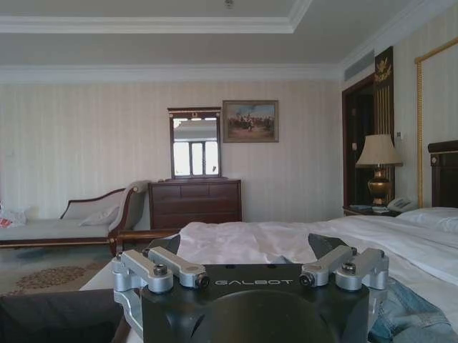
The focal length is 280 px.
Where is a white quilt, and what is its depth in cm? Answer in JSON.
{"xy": [422, 254], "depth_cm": 117.9}
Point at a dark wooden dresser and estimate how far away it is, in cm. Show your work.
Location: (180, 203)
Edges: (149, 205), (240, 201)
Size in pixels = √((240 - 149)² + (205 - 201)²) = 91 px
Physical size ≈ 114.5 cm
Depth = focal length × physical size / size in pixels = 280 × 114.5 / 91 = 352.3 cm
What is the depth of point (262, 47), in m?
3.452
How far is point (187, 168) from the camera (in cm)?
400.2
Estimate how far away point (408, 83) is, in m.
2.732
